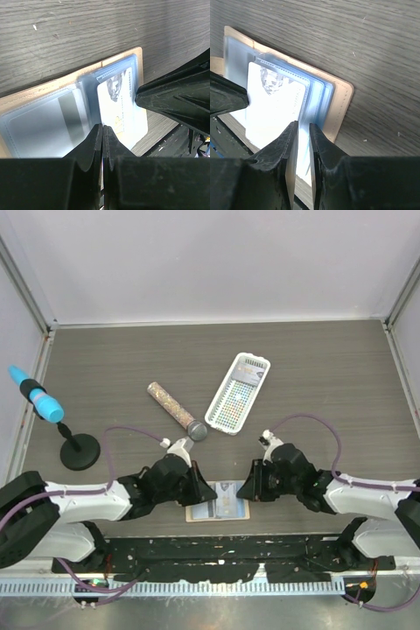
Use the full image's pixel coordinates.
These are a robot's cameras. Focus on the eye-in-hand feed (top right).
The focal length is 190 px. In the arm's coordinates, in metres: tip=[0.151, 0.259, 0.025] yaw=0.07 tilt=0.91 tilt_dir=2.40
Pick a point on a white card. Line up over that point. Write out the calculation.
White card: at (273, 107)
Where the gripper would land: (305, 125)
Gap right in the image ≈ -0.029 m
Gap up in the image ≈ 0.012 m
Image right, in the arm's axes = (cos(yaw), sin(yaw)) = (cos(0.07), sin(0.07)) = (0.998, 0.070)
Image up, in the arm's axes = (-sin(yaw), cos(yaw)) = (-0.070, 0.998)
Move = gap right × image right + gap up × image up = -0.029 × (0.998, 0.070) + 0.012 × (-0.070, 0.998) = (-0.030, 0.010) m
Target = tip + move = (0.151, 0.259) + (-0.030, 0.010) = (0.121, 0.269) m
Length of the move = √((-0.030)² + 0.010²) = 0.032 m
Lined up before the move (within 0.02 m)? 0.032 ≥ 0.02, so no
